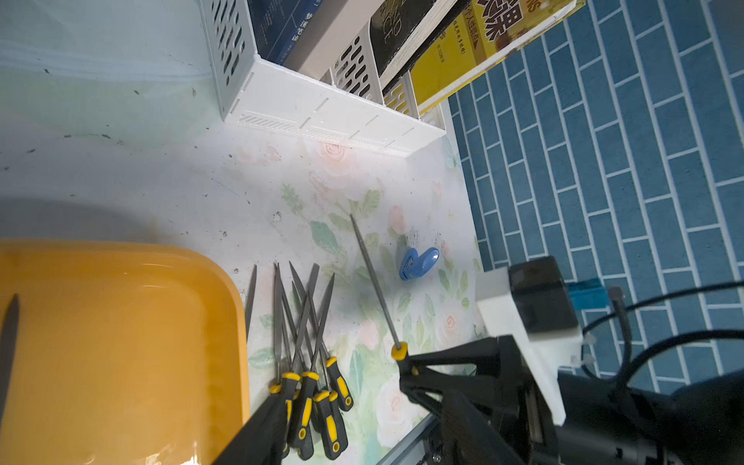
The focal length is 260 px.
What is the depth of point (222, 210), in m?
0.26
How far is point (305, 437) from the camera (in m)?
0.26
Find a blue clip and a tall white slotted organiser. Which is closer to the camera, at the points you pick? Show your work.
Blue clip: at (414, 267), depth ~ 42.0 cm
Tall white slotted organiser: at (267, 97), depth ~ 25.9 cm
Depths: 25.9 < 42.0
Closer: tall white slotted organiser
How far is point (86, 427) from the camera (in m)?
0.17
